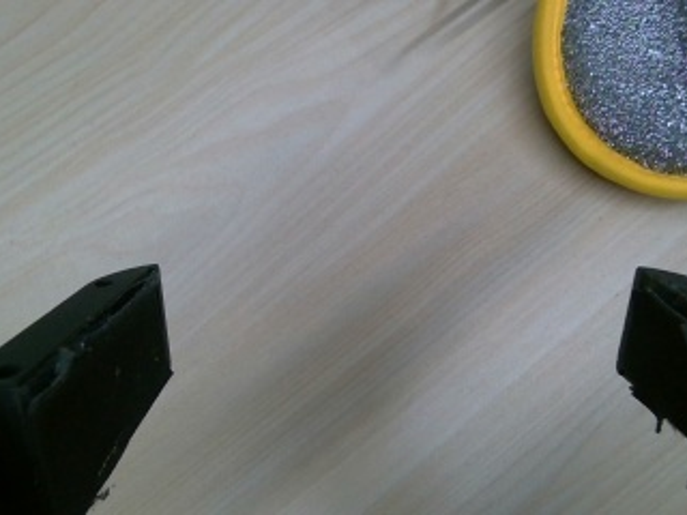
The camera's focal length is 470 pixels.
So how far away from us is the spot at pixel (544,413) in this picture? Measure in centimetres.
17.7 centimetres.
How far into the scene is the spot at pixel (314,477), counting from the camera? Measure in centimetres.
17.4 centimetres.
What's the depth of the spot at pixel (303,305) in this frame? Measure in centimetres.
18.5 centimetres.
Taking depth into account, what's the distance between the spot at pixel (634,142) and the spot at pixel (314,477)? Measure in centimetres.
17.6 centimetres.
Measure how far the spot at pixel (544,413) and the spot at pixel (303,305) are from each other. Measure in centimetres.
10.2 centimetres.
What distance is the spot at pixel (378,138) from the camera at? Measure in centimetres.
19.6 centimetres.
If I'm looking through this camera, how far away is the spot at pixel (172,121)? Measure in centimetres.
19.8 centimetres.
